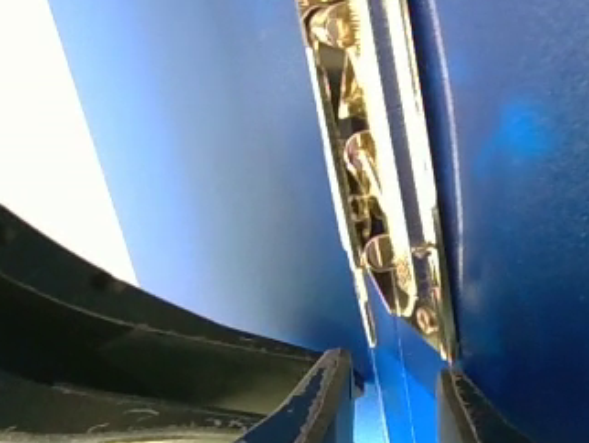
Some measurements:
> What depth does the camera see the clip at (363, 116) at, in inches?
5.5
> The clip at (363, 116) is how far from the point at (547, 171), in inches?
1.9
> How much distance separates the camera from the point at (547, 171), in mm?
101
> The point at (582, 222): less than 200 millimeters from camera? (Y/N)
Y
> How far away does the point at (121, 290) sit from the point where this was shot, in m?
0.218
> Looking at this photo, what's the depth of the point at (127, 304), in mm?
214
